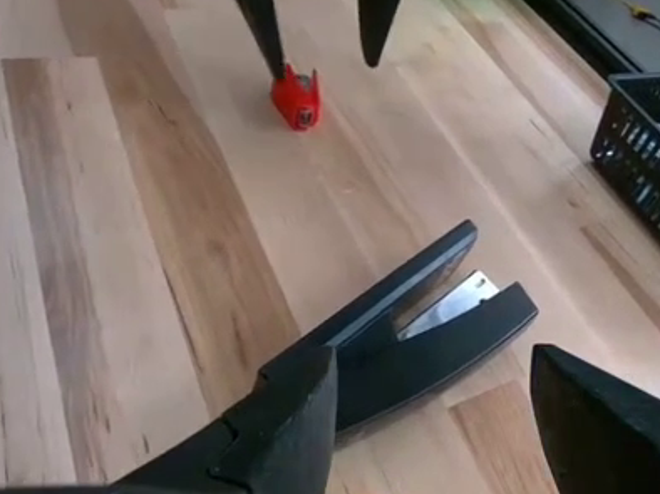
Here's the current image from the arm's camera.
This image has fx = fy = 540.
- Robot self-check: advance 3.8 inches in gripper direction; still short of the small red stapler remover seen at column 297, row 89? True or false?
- true
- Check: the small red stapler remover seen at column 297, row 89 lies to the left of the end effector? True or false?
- true
